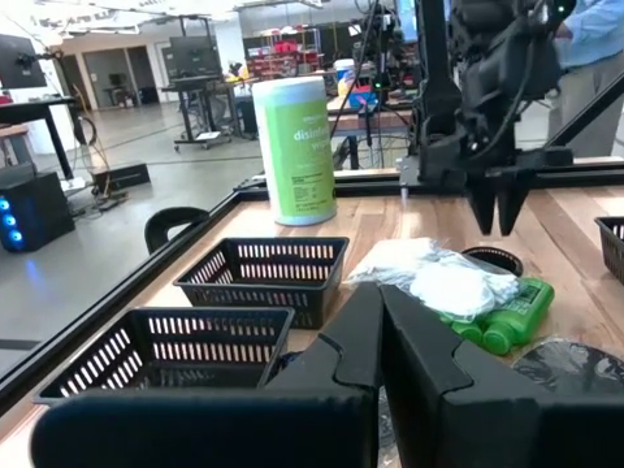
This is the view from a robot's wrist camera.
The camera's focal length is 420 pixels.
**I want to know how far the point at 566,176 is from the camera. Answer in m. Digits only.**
0.680

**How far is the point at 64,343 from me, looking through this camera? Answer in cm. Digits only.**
42.8

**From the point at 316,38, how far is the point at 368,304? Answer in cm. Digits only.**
456.4

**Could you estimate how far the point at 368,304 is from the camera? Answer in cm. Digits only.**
9.0

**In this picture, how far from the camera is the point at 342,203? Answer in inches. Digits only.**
29.3

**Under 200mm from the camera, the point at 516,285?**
Nope

